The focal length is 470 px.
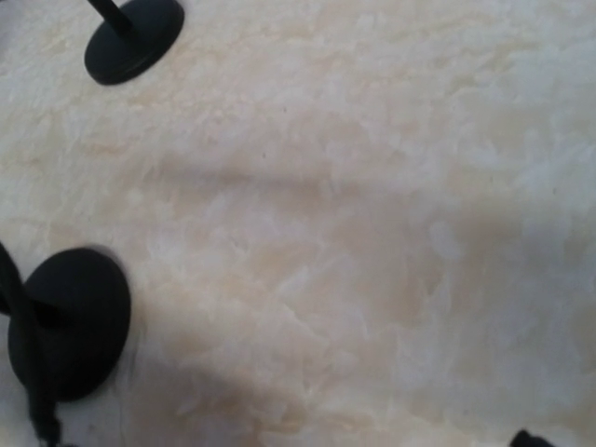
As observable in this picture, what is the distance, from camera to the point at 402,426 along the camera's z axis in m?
0.220

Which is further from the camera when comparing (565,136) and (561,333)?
(565,136)

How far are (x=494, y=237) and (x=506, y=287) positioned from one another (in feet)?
0.093

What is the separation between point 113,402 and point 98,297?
7.0 centimetres

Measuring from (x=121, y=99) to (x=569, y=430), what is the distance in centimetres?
41.5

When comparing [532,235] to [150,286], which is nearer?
[532,235]

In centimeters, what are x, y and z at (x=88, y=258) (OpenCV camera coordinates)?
(-14.7, 2.5, 32.3)

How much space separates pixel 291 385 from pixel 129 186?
0.203 metres

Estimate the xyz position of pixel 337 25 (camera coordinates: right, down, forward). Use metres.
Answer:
(0.034, -0.152, 0.347)

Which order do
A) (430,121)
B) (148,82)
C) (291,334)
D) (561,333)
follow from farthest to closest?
(148,82)
(430,121)
(291,334)
(561,333)

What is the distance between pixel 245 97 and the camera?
35.0cm

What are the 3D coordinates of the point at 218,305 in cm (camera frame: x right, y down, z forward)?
(-4.6, 5.0, 28.6)

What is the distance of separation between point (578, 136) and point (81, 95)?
42.8 cm

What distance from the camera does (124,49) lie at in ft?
1.373

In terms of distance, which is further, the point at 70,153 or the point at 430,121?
the point at 70,153

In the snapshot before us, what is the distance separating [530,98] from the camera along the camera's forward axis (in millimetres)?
265

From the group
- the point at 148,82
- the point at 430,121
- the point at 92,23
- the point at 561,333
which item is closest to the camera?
the point at 561,333

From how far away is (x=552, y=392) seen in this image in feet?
0.657

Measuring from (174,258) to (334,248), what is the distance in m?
0.111

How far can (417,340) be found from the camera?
0.770 ft

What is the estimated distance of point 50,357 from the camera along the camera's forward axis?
29.3 cm

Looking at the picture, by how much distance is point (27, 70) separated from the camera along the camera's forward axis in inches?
20.27

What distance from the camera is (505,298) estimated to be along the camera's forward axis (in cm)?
22.7
